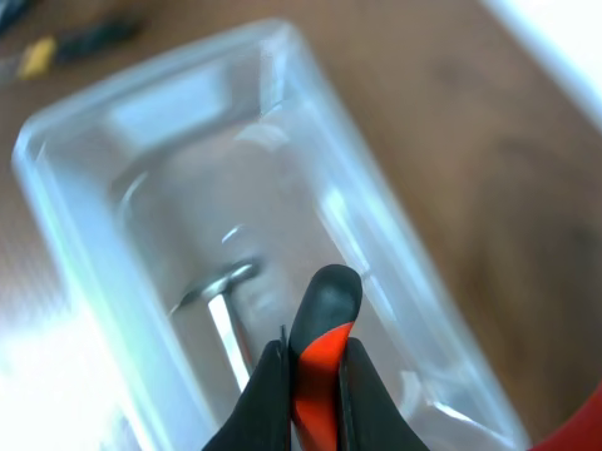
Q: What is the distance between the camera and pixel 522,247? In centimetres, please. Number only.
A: 36.3
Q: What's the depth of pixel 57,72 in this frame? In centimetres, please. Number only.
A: 36.9
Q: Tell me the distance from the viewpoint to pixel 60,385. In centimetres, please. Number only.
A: 31.4
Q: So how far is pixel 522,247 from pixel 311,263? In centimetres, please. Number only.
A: 19.3
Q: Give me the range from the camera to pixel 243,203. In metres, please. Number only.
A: 0.352
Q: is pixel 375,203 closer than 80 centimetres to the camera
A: Yes.
